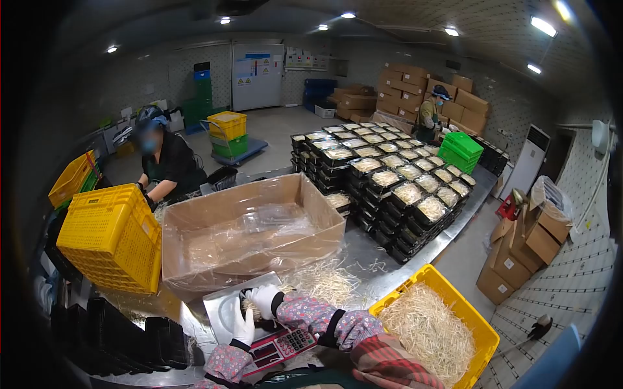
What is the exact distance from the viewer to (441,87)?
209.3 cm

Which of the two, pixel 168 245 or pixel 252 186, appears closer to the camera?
pixel 168 245

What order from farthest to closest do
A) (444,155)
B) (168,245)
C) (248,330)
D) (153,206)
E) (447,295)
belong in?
(444,155)
(153,206)
(447,295)
(168,245)
(248,330)

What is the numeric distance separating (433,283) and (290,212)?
2.724 ft

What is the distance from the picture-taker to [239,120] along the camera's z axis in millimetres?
2517

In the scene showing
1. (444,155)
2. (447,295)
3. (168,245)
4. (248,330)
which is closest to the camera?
(248,330)

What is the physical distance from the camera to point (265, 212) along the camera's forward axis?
1010 mm

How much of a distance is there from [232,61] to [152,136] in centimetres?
535.3

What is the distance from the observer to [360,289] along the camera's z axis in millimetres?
747

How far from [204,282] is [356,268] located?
2.058 feet

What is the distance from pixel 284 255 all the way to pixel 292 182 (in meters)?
0.447

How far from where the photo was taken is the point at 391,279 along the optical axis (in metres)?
0.800

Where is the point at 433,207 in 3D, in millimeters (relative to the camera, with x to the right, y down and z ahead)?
(477, 62, 736)

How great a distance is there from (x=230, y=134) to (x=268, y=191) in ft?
6.329

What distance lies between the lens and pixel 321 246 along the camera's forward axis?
2.597 ft

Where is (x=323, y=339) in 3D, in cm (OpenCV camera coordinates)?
(1.1, 35.4, 38.5)

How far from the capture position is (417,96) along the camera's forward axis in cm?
368.1

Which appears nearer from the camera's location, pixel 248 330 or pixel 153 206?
pixel 248 330

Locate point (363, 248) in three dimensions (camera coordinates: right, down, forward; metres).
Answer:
(0.222, 0.281, 0.948)

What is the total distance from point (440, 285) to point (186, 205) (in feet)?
4.122

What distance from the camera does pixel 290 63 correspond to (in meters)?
5.659

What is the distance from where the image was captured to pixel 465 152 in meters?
1.498
